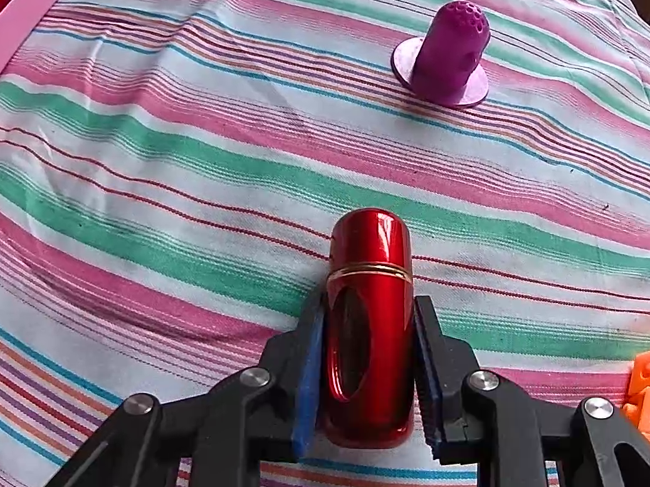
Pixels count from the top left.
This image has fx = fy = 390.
Q1. What's the grasp width for the red metal cylinder?
A1. Probably around 0.025 metres.

Q2. Please compute the straight-line distance between the red metal cylinder near (370, 318) and the purple perforated cap near (448, 55).
A2. 0.138 metres

Q3. What's the depth of the red metal cylinder in this frame?
A3. About 0.101 metres.

